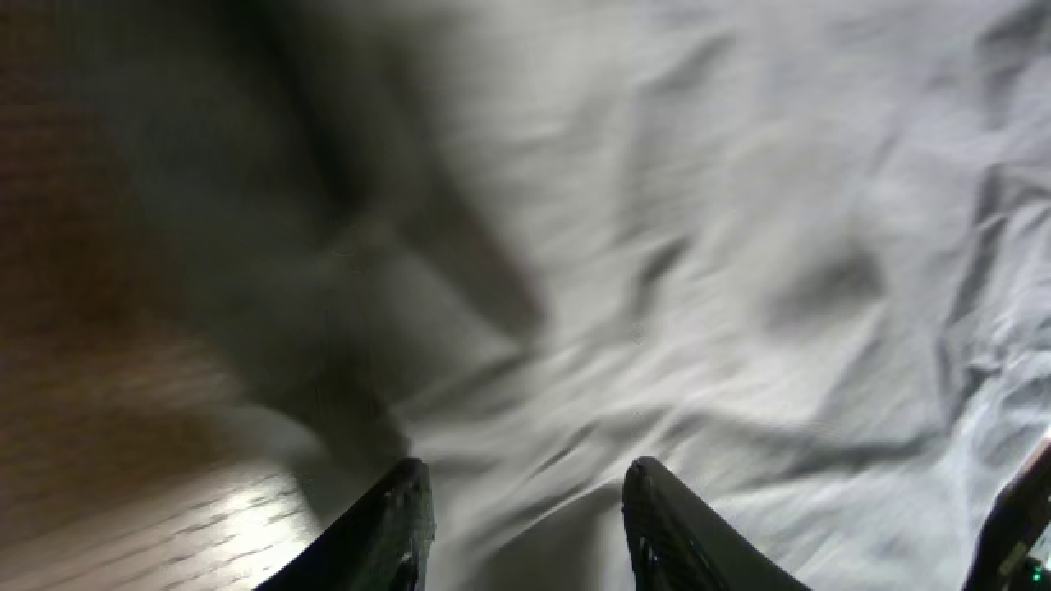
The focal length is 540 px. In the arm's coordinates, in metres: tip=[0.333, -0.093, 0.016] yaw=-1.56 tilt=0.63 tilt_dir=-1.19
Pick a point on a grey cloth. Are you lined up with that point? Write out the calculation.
Grey cloth: at (588, 289)
Going straight down, the gripper lands at: (451, 421)
Offset right in the image ≈ 0.037 m
Offset up in the image ≈ 0.027 m
Image right, in the arm's axes = (cos(yaw), sin(yaw)) = (cos(-1.56), sin(-1.56)) = (0.011, -1.000)
Image up, in the arm's axes = (-sin(yaw), cos(yaw)) = (1.000, 0.011)
Move = offset right * image right + offset up * image up = 0.037 * (0.011, -1.000) + 0.027 * (1.000, 0.011) = (0.027, -0.037) m
Goal = tip + move = (0.333, -0.093) + (0.027, -0.037) = (0.360, -0.130) m
Distance to move = sqrt(0.027^2 + (-0.037)^2) = 0.046 m
Lined up (within 0.02 m)? 0.046 >= 0.02, so no
